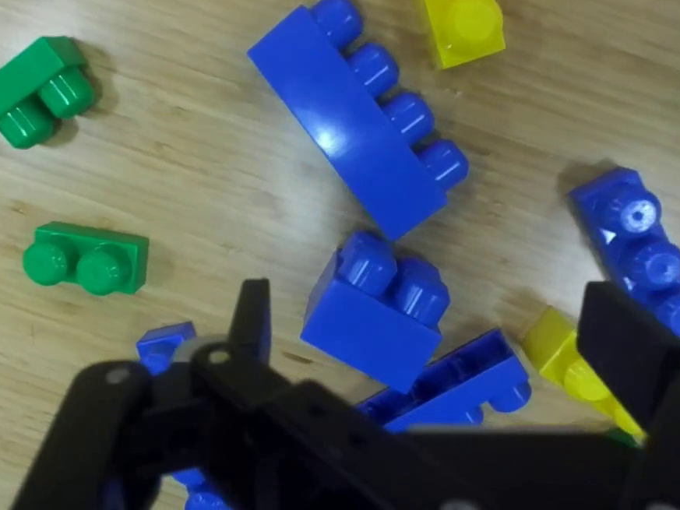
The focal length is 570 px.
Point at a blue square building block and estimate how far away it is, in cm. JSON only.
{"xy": [379, 298], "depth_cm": 28.1}
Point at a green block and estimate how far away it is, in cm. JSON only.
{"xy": [36, 92], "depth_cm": 31.1}
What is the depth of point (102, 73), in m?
0.328
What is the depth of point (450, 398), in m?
0.324
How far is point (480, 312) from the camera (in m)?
0.343
